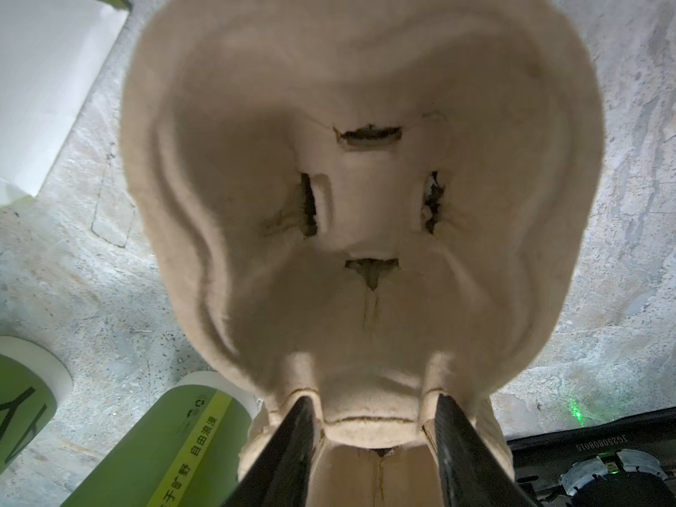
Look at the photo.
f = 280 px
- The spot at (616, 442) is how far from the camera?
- The spot at (616, 442) sits about 7.2 inches away.
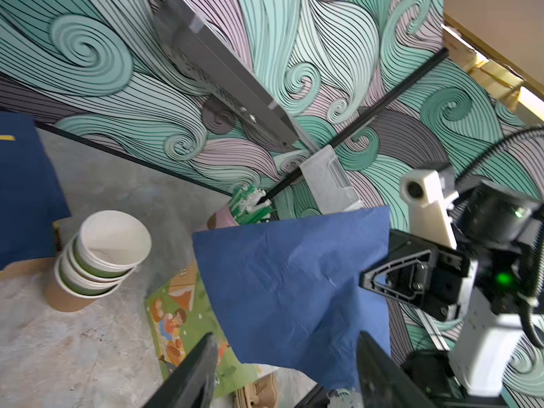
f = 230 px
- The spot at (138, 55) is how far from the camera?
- The spot at (138, 55) sits about 21.2 inches away.
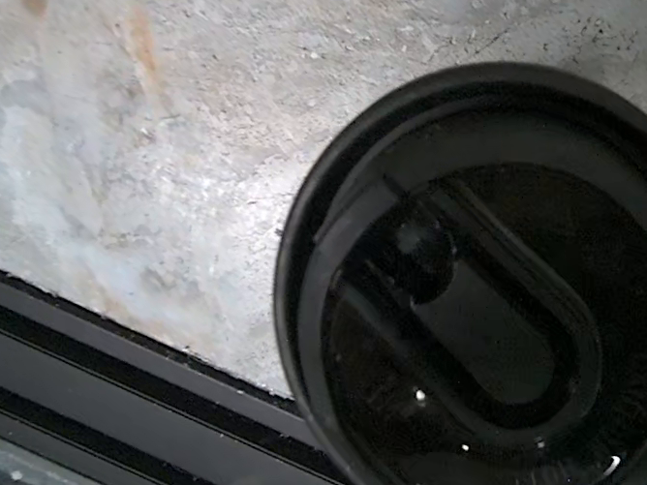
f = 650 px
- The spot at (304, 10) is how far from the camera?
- The spot at (304, 10) sits about 9.1 inches away.
